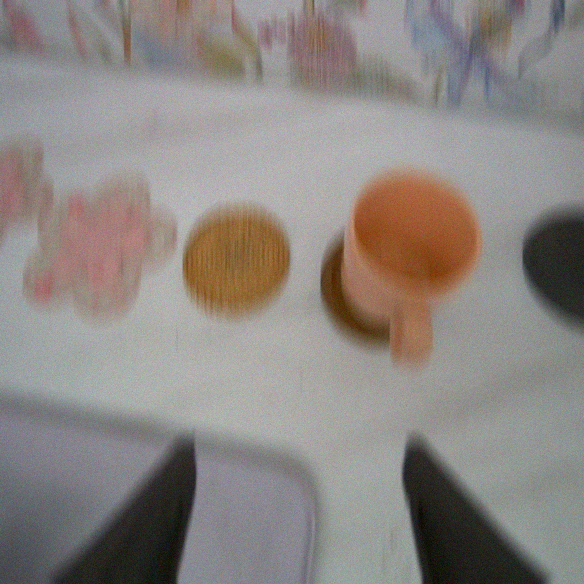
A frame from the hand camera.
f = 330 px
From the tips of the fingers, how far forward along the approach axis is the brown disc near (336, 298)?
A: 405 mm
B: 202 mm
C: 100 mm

B

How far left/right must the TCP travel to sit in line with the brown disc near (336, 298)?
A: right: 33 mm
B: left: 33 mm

A

